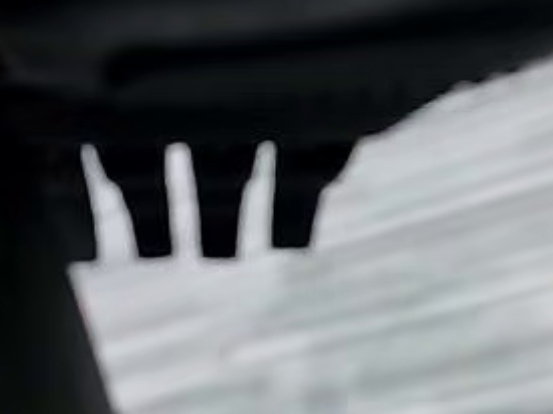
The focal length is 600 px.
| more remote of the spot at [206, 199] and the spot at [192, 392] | The spot at [192, 392]. |
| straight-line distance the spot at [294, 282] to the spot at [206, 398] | 15.0 centimeters. |
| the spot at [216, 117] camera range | 6.4 centimeters. |
